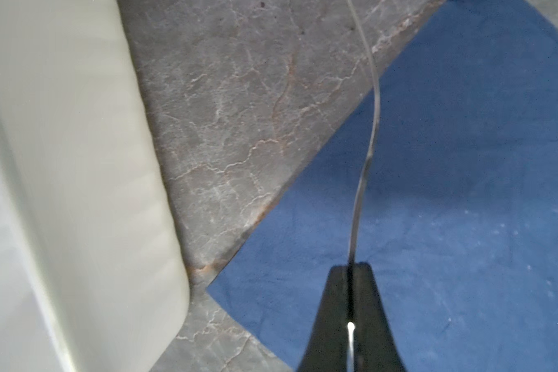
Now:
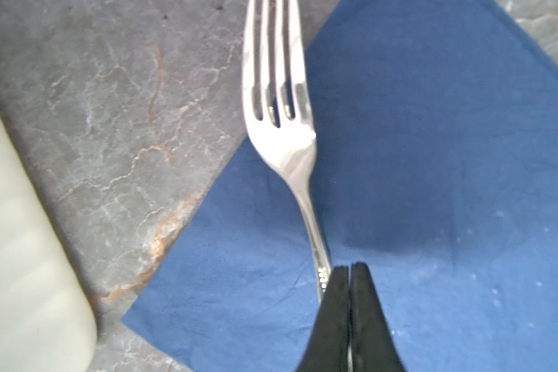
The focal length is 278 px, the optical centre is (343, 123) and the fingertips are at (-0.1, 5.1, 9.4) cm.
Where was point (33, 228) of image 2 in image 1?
[157, 201]
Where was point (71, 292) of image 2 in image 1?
[177, 262]
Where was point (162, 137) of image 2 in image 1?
[280, 132]
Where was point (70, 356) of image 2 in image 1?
[168, 322]
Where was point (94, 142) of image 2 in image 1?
[218, 131]
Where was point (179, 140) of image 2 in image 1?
[295, 135]
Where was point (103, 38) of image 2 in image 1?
[244, 46]
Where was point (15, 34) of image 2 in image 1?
[168, 37]
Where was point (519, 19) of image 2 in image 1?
out of view
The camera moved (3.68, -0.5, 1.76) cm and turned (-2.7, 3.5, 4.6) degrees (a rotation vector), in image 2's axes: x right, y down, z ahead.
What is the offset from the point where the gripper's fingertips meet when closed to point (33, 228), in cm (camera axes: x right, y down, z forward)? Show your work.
Same point in image 1: (157, 201)
Lens distortion: small
Without the rotation = (157, 201) rotated by (2.7, -3.5, -4.6) degrees = (141, 206)
Shift in x = 141 - 33 = 108 px
Pixels from centre = 141 - 343 = -202 px
Depth = (focal length * move right - pixels from centre * move ahead) / shift = (278 * 3.68 - (-202) * 1.76) / 108 = (1023.04 - (-355.52)) / 108 = 1378.56 / 108 = 12.8 cm
Right of the camera ≈ -14.3 cm
Down from the camera ≈ 4.5 cm
From the fingertips = (right, down, depth) - fingertips = (-14.3, 4.5, 12.8) - (-0.1, 5.1, 9.4) = (-14.2, -0.6, 3.4) cm
Between the fingers? no
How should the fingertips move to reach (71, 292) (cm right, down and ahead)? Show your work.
Same point in image 1: (177, 262)
Lens distortion: small
Without the rotation = (177, 262) rotated by (2.7, -3.5, -4.6) degrees = (169, 264)
Shift in x = 169 - 71 = 98 px
Pixels from centre = 169 - 343 = -174 px
Depth = (focal length * move right - pixels from centre * move ahead) / shift = (278 * 3.68 - (-174) * 1.76) / 98 = (1023.04 - (-306.24)) / 98 = 1329.28 / 98 = 13.6 cm
Right of the camera ≈ -13.3 cm
Down from the camera ≈ 7.8 cm
From the fingertips = (right, down, depth) - fingertips = (-13.3, 7.8, 13.6) - (-0.1, 5.1, 9.4) = (-13.2, 2.7, 4.2) cm
Between the fingers? no
